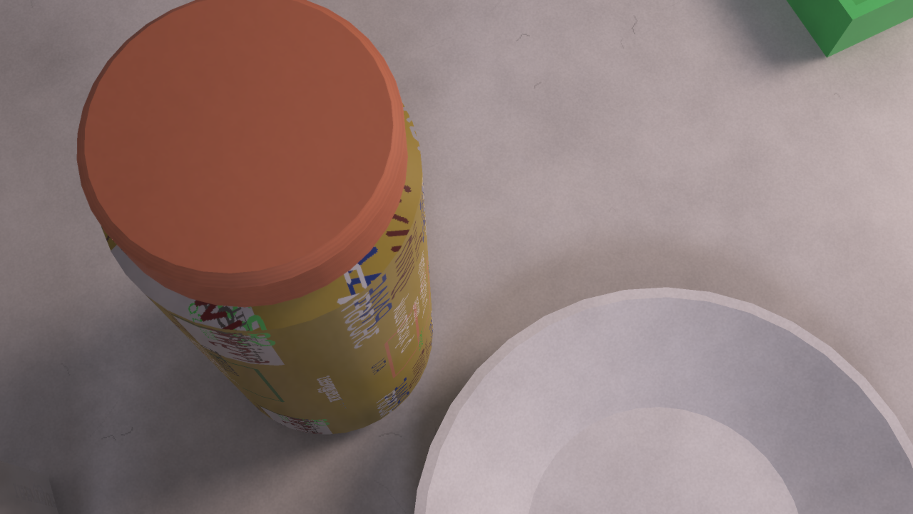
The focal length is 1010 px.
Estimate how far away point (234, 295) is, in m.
0.17
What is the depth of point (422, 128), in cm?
33.3
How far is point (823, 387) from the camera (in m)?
0.29
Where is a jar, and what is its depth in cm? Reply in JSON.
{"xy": [269, 203], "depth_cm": 17.0}
